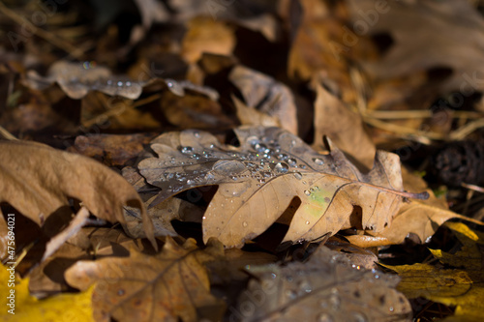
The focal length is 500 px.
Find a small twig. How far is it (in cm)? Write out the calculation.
Location: (66, 233)
Opposite edges: (41, 262), (88, 211)
Size in the image = √((88 − 41)² + (262 − 211)²) = 69 px
Real size ≈ 2.5 cm
Distance from the camera = focal length × real size ÷ size in the image = 500 × 2.5 ÷ 69 = 18.1 cm
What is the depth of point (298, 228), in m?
0.199
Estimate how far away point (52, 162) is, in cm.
18.7
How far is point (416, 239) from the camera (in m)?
0.223
